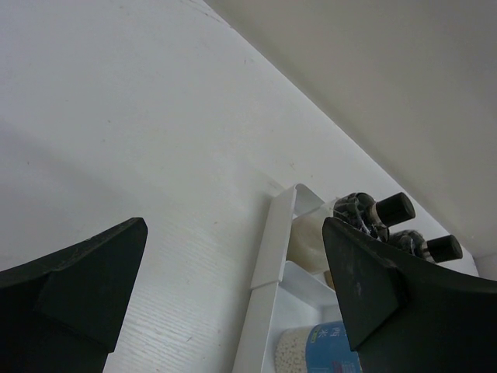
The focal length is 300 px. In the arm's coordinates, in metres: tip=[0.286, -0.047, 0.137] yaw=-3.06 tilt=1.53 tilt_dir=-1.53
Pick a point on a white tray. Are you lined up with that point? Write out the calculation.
White tray: pixel (289, 298)
Going straight down, the gripper lands at: (132, 289)
Error right in the picture ≈ 0.163 m
Error up in the picture ≈ 0.021 m (as if seen from straight overhead; perspective puts the point's pixel below the landing spot)
Picture right, in the arm's axes = (cos(yaw), sin(yaw)) = (cos(-3.06), sin(-3.06)) = (-0.997, -0.082)
Picture up, in the arm's axes = (-sin(yaw), cos(yaw)) = (0.082, -0.997)
Move = error right × picture right + error up × picture up = 0.163 × (-0.997, -0.082) + 0.021 × (0.082, -0.997) = (-0.161, -0.034) m
Target = tip + move = (0.286, -0.047) + (-0.161, -0.034) = (0.125, -0.081) m
Length of the move = √((-0.161)² + (-0.034)²) = 0.165 m
Lined up (within 0.02 m)? 0.165 ≥ 0.02, so no
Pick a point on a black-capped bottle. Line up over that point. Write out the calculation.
Black-capped bottle: pixel (443, 249)
Going straight down, the gripper lands at: (132, 289)
Error right in the picture ≈ 0.250 m
Error up in the picture ≈ 0.054 m
Picture right, in the arm's axes = (cos(yaw), sin(yaw)) = (cos(-3.06), sin(-3.06)) = (-0.997, -0.082)
Picture up, in the arm's axes = (-sin(yaw), cos(yaw)) = (0.082, -0.997)
Move = error right × picture right + error up × picture up = 0.250 × (-0.997, -0.082) + 0.054 × (0.082, -0.997) = (-0.245, -0.074) m
Target = tip + move = (0.286, -0.047) + (-0.245, -0.074) = (0.041, -0.121) m
Length of the move = √((-0.245)² + (-0.074)²) = 0.256 m
Lined up to begin with (within 0.02 m)? 0.256 ≥ 0.02, so no
